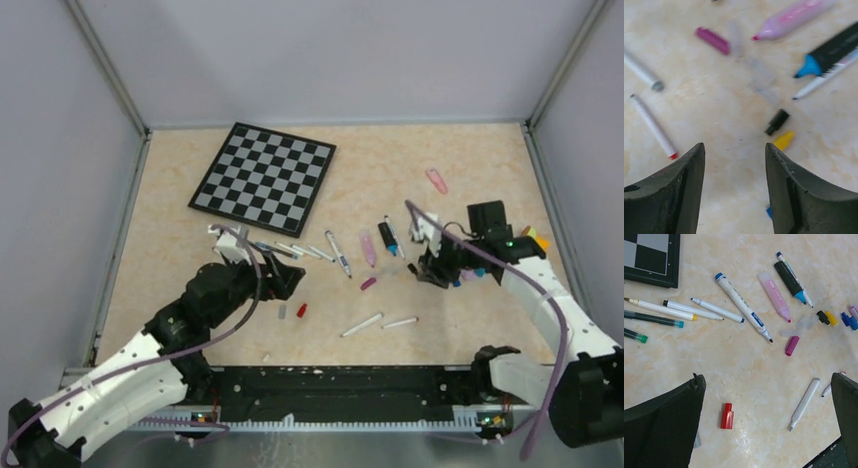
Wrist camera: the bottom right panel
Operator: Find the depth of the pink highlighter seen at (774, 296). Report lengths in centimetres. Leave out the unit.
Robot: 37.7
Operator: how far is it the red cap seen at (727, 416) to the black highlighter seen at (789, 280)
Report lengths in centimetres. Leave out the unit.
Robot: 27.9
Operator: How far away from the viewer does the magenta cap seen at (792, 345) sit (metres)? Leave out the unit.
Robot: 0.367
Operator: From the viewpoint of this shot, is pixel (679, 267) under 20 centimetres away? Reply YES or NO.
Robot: NO
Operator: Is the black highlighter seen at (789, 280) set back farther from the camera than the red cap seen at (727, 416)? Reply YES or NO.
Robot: YES
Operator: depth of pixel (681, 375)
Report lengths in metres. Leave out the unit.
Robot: 0.286
